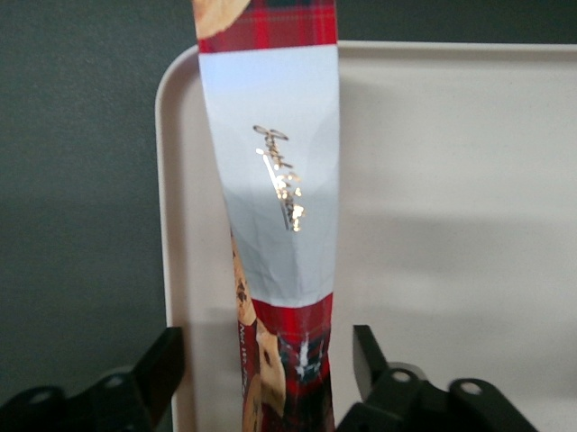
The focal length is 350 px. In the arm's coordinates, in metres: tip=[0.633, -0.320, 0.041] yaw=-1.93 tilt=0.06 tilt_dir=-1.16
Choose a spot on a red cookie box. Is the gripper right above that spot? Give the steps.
Red cookie box: pixel (270, 225)
Spot straight below the gripper: (265, 332)
Error right in the picture: about 0.004 m
Error up in the picture: about 0.059 m
Picture right, in the arm's axes = (cos(yaw), sin(yaw)) = (cos(-1.93), sin(-1.93)) = (-0.352, -0.936)
Picture up, in the arm's axes = (-sin(yaw), cos(yaw)) = (0.936, -0.352)
Move = error right * picture right + error up * picture up = 0.004 * (-0.352, -0.936) + 0.059 * (0.936, -0.352) = (0.054, -0.025) m
New position = tip + move = (0.633, -0.320) + (0.054, -0.025) = (0.687, -0.345) m
Distance to move = sqrt(0.054^2 + (-0.025)^2) = 0.060 m
Lined up (within 0.02 m)? 0.060 >= 0.02, so no
